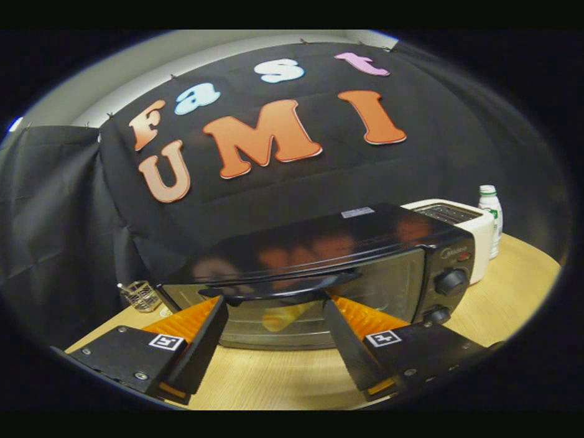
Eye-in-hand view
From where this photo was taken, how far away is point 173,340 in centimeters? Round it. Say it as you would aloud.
Six centimetres.
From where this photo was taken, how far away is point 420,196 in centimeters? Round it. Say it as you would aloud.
Sixty-one centimetres.
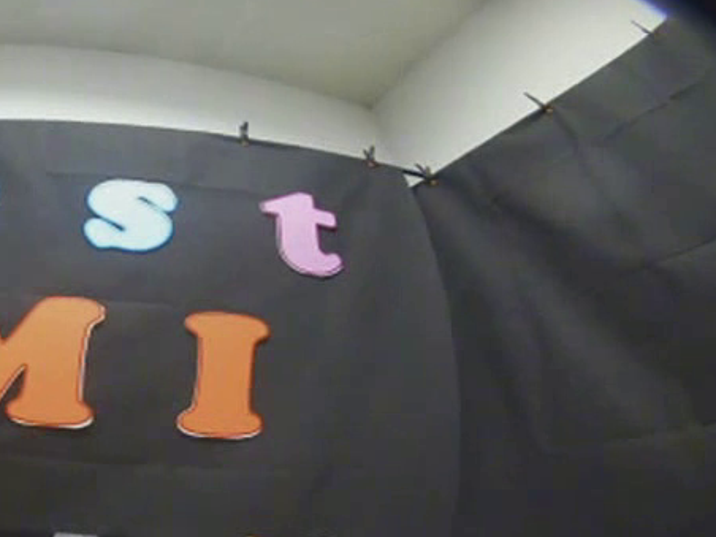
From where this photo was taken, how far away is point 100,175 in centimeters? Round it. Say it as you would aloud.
Ninety-seven centimetres.
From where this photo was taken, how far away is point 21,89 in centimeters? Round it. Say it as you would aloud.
One hundred fifty-eight centimetres.
